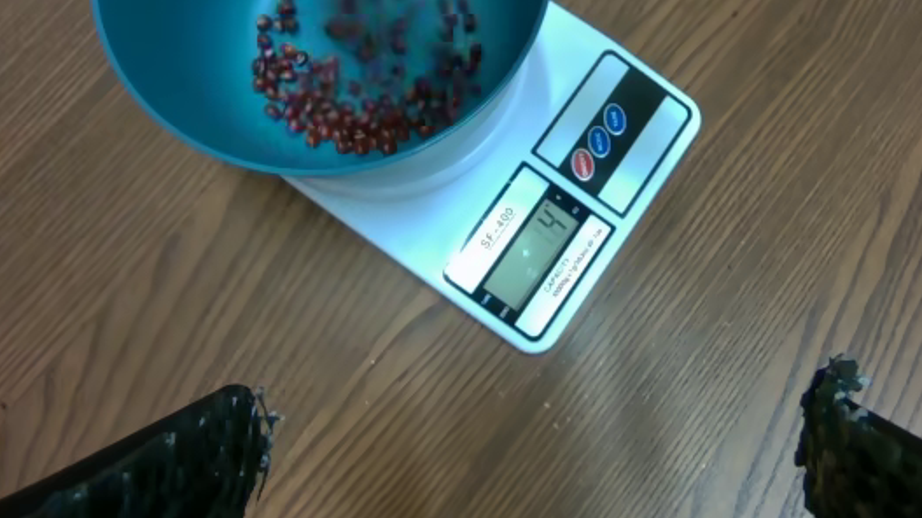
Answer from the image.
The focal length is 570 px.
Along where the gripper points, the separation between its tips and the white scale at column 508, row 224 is 17.1 centimeters.
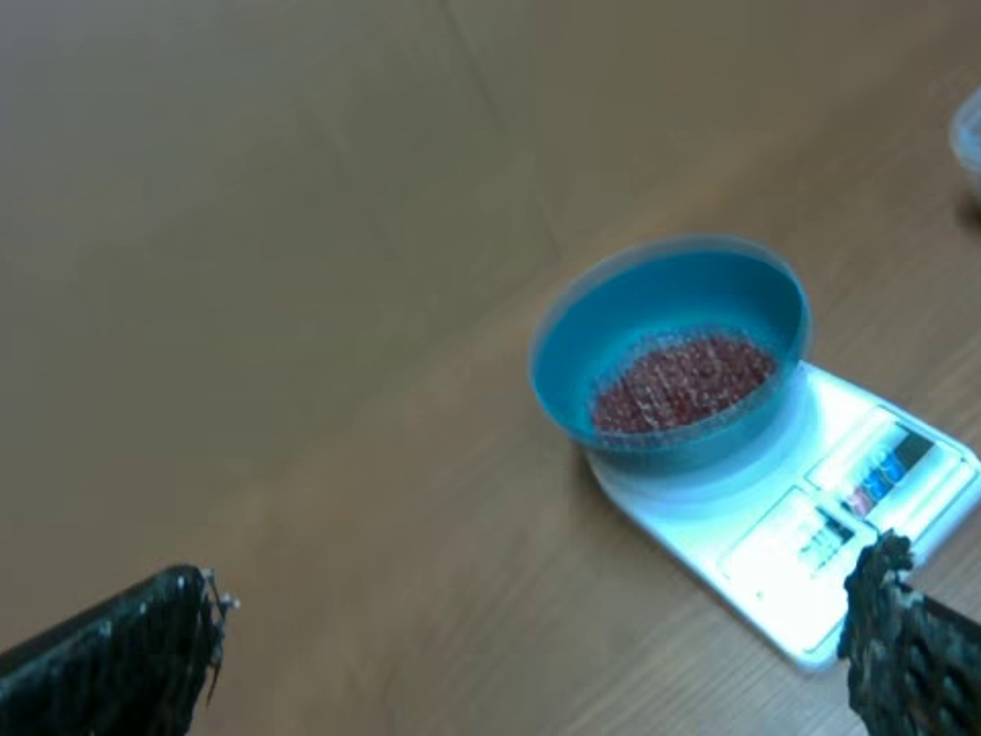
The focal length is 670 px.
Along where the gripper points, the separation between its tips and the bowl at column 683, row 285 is 36.5 centimeters.
